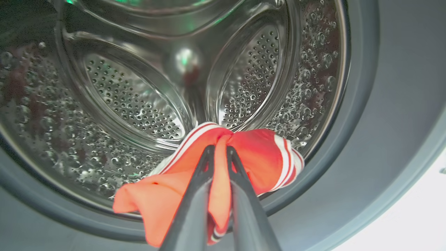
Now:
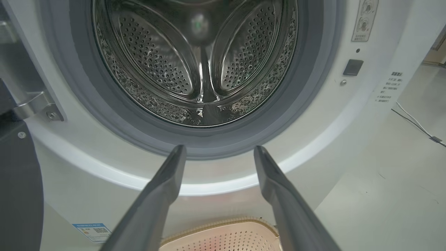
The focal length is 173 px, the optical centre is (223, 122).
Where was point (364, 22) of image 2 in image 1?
out of view
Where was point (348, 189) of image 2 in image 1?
hidden
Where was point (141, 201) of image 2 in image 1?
on the gripper
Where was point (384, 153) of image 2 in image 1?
hidden
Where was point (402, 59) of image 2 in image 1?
out of view
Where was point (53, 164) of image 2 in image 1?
out of view
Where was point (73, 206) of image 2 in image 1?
out of view
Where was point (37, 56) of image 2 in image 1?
out of view
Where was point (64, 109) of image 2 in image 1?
out of view
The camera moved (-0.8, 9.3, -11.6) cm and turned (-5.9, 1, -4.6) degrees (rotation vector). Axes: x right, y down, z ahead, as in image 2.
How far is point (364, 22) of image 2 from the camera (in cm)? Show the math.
Match in image 1: out of view, so can't triangulate
Depth by eye ≈ 19.1 cm
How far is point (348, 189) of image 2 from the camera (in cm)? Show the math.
Match in image 1: hidden, so can't triangulate
Depth by eye ≈ 62.2 cm
